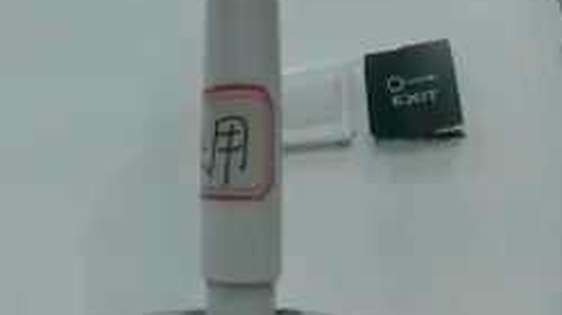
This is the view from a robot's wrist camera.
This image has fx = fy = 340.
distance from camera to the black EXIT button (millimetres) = 323
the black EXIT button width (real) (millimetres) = 88
